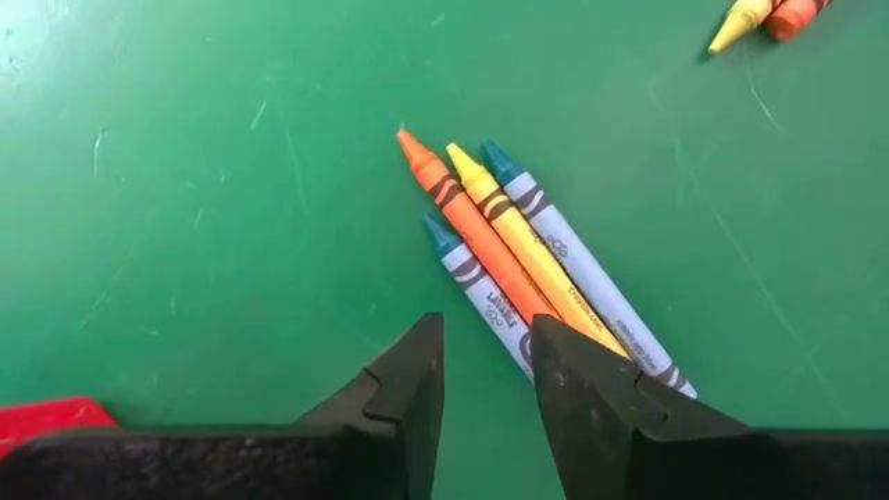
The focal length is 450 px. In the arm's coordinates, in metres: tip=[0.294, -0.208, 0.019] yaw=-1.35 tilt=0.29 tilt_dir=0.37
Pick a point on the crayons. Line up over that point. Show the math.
Crayons: at (535, 264)
Going straight down, the gripper lands at: (487, 319)
Offset right in the picture ~ 0.013 m
Offset up in the picture ~ 0.016 m
Picture right, in the arm's axes = (cos(yaw), sin(yaw)) = (cos(-1.35), sin(-1.35)) = (0.219, -0.976)
Picture up, in the arm's axes = (-sin(yaw), cos(yaw)) = (0.976, 0.219)
Move = offset right * picture right + offset up * picture up = 0.013 * (0.219, -0.976) + 0.016 * (0.976, 0.219) = (0.018, -0.009) m
Goal = tip + move = (0.294, -0.208) + (0.018, -0.009) = (0.312, -0.217) m
Distance to move = sqrt(0.018**2 + (-0.009)**2) = 0.02012 m
Lined up already (within 0.02 m)? 0.02012 >= 0.02, so no
